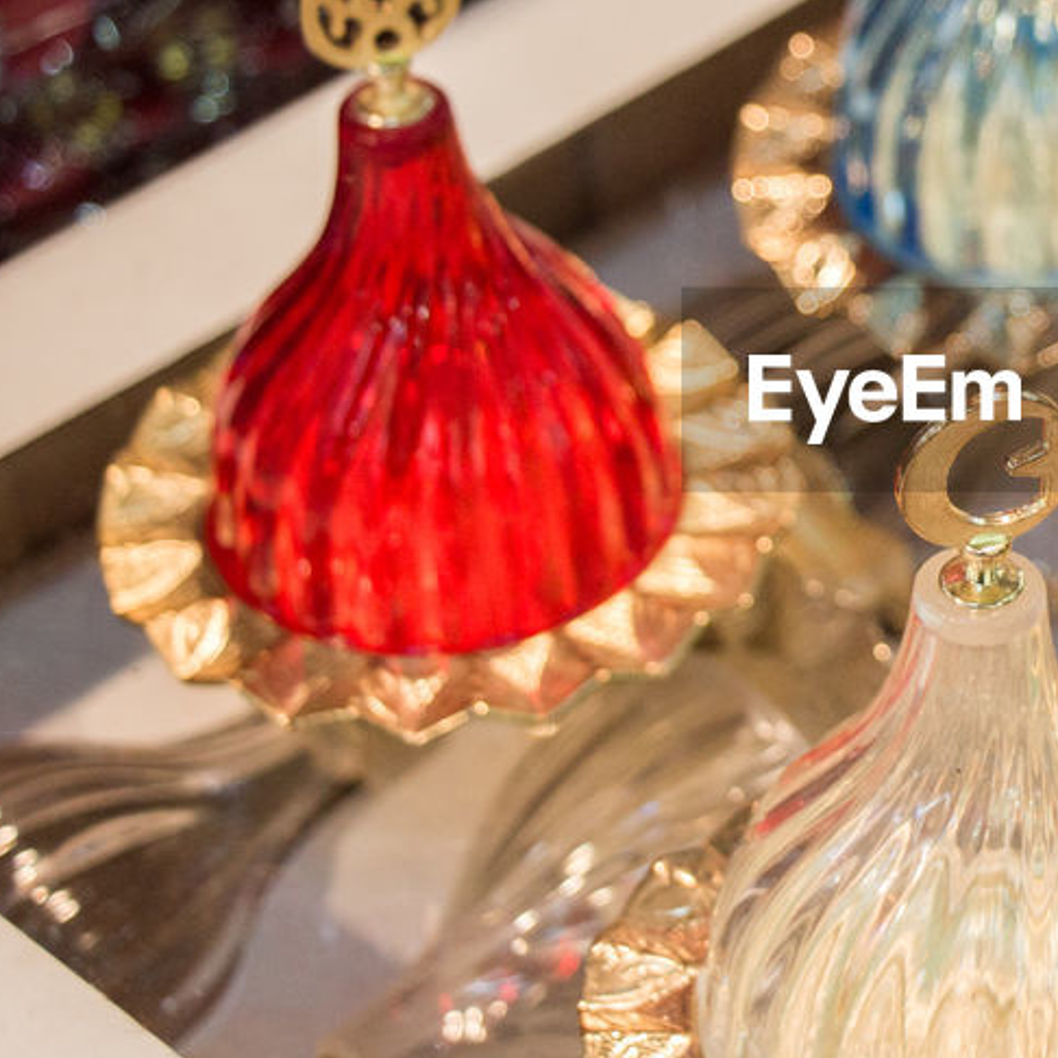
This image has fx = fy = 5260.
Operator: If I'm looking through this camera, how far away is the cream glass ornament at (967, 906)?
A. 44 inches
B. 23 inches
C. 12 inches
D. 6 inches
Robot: B
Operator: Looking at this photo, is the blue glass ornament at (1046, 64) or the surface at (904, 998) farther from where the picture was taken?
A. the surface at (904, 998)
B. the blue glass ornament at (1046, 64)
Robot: B
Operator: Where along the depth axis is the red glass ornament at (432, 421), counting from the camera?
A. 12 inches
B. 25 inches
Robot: B
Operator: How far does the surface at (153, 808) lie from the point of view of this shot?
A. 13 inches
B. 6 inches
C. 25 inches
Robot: C
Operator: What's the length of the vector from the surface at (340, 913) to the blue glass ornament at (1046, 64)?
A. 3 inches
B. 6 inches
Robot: B
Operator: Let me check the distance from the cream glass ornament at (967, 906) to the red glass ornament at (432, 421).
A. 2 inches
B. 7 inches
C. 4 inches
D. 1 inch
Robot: C
